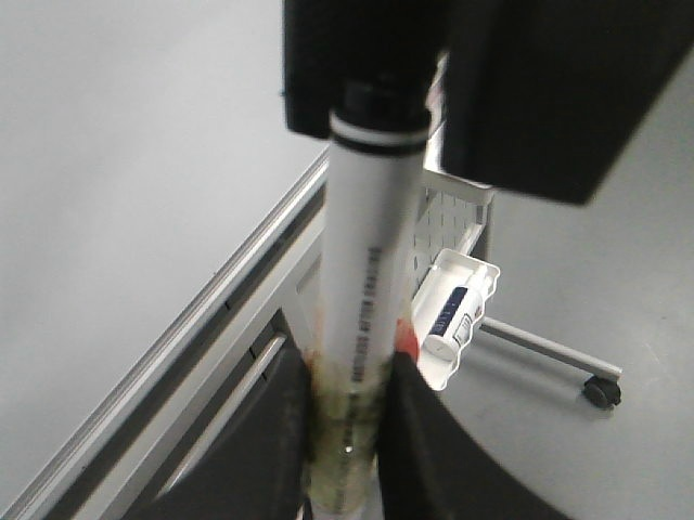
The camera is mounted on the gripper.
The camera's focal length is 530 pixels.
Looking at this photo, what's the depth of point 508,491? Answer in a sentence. The picture puts point 508,491 at a depth of 0.067 meters.
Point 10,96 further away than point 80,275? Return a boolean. False
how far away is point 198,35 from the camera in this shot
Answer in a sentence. The camera depth at point 198,35 is 0.245 meters.
